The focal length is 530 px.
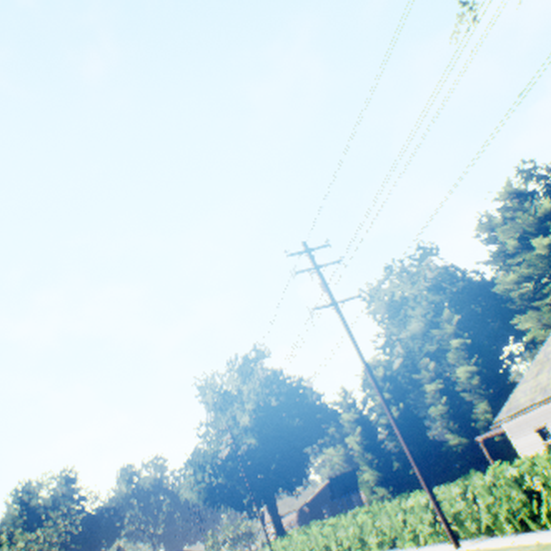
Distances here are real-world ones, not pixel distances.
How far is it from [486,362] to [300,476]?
2562 centimetres

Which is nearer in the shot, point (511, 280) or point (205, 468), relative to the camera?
point (511, 280)

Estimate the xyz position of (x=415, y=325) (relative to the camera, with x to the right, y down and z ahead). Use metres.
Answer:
(16.13, 5.71, 67.68)

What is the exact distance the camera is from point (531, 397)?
28.7 meters

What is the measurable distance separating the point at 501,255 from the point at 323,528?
126 feet

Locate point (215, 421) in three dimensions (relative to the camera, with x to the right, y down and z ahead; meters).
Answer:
(-8.64, 19.53, 72.78)

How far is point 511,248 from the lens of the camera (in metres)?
59.5

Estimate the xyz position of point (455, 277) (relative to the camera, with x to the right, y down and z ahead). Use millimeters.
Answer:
(22980, -117, 74703)

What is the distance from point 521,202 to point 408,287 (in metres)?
17.3

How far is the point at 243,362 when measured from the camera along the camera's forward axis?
66.5 m

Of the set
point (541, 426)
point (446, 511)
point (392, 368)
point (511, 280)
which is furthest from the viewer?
point (392, 368)

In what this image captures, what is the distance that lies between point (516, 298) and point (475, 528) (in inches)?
1818

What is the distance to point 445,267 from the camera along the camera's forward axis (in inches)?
2928

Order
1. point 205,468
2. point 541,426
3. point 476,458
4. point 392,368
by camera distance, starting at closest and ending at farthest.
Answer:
point 541,426, point 476,458, point 205,468, point 392,368

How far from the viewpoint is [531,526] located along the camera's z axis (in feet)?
52.6

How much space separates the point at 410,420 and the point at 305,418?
2433cm

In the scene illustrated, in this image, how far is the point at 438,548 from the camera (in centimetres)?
2010

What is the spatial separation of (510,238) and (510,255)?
6.14 ft

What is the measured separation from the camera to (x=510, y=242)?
5906 centimetres

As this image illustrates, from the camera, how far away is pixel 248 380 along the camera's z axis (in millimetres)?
67989

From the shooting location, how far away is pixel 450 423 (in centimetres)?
5689

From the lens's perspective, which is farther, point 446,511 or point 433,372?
point 433,372

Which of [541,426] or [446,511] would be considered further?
[541,426]
